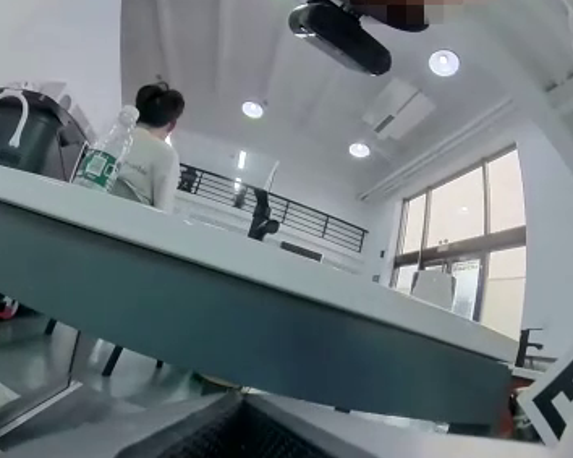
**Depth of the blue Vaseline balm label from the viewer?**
I don't see a blue Vaseline balm label.

